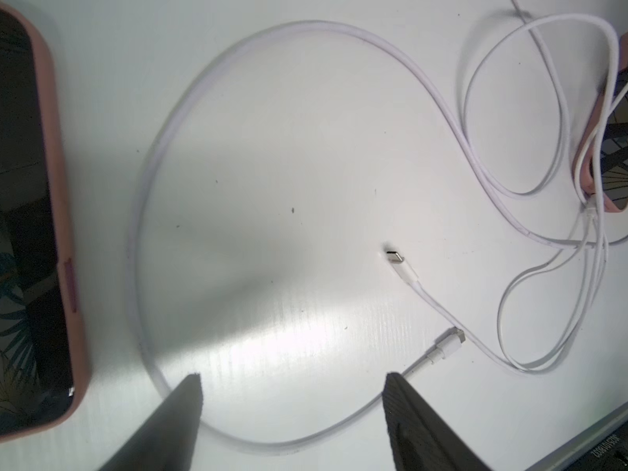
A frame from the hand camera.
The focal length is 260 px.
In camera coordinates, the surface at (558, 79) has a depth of 232 millimeters.
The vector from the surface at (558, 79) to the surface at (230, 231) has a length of 287 millimeters.
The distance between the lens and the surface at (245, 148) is 131 millimeters.
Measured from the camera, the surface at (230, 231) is 130 millimeters away.
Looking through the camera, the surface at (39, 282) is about 93 millimeters away.
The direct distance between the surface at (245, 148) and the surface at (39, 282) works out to 100 millimeters.
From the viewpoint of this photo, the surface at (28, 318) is 93 millimeters away.
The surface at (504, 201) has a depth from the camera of 214 millimeters.
